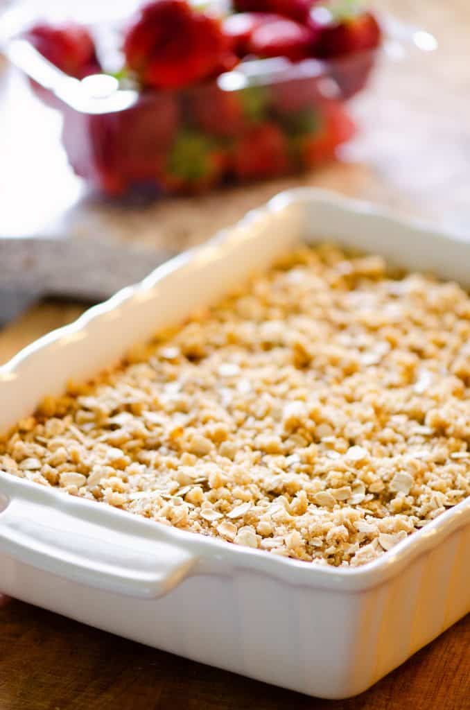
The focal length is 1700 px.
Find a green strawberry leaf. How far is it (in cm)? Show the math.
Location: (190, 156)
Edge pixels: (183, 179), (197, 133)
Apparent size = √((197 - 183)² + (179 - 133)²) = 48 px
Physical size ≈ 2.2 cm
Depth = focal length · physical size / apparent size = 1700 · 2.2 / 48 = 77.9 cm
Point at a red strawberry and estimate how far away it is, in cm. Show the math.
Location: (147, 134)
Edge pixels: (132, 181), (161, 91)
Apparent size = √((161 - 132)² + (181 - 91)²) = 95 px
Physical size ≈ 4.3 cm
Depth = focal length · physical size / apparent size = 1700 · 4.3 / 95 = 76.9 cm
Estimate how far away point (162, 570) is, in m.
0.533
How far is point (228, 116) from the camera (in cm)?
78.1
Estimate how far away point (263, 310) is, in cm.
69.7
